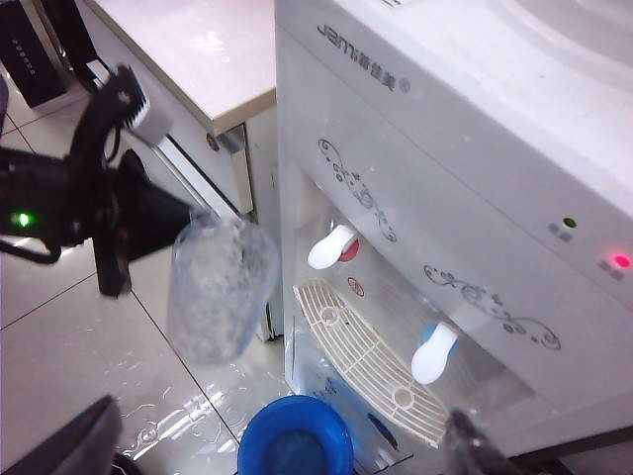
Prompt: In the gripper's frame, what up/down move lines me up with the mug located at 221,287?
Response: 0.111 m down

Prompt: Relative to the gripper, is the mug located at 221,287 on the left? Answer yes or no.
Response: Yes

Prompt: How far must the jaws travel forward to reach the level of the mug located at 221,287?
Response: Approximately 0.183 m

